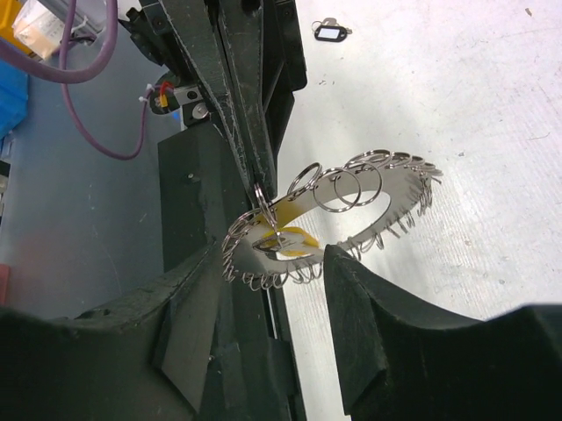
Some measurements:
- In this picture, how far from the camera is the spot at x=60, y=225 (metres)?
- Somewhere near 0.57 m.
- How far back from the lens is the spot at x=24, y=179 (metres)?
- Approximately 0.65 m.
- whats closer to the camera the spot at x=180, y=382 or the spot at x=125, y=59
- Closer: the spot at x=180, y=382
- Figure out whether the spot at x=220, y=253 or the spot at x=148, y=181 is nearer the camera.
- The spot at x=220, y=253 sits closer.
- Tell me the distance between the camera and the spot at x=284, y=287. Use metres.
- It's roughly 0.38 m from the lens.
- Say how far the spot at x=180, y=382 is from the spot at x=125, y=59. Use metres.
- Around 0.71 m.
